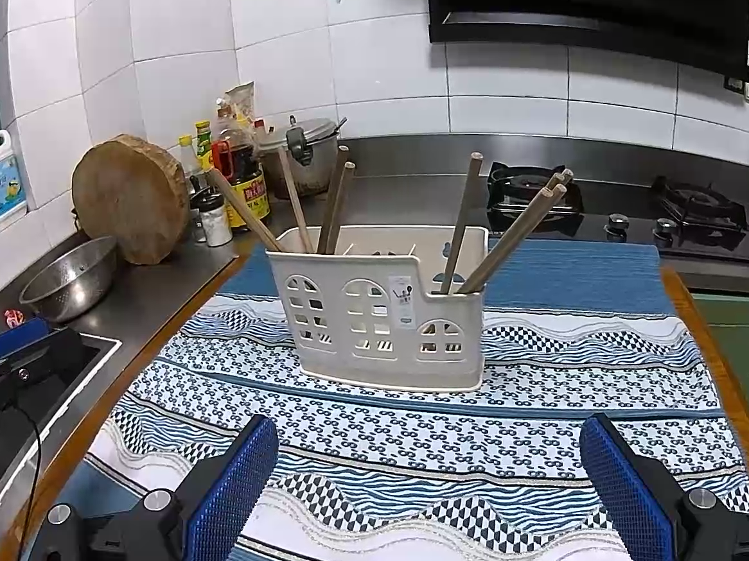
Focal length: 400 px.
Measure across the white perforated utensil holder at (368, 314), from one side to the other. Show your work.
True size ≈ 15.6 cm
Edges: (375, 226), (375, 386)
Apparent size = 386 − 226 = 160 px
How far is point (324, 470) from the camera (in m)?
0.313
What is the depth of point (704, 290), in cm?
60.1
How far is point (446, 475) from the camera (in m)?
0.304
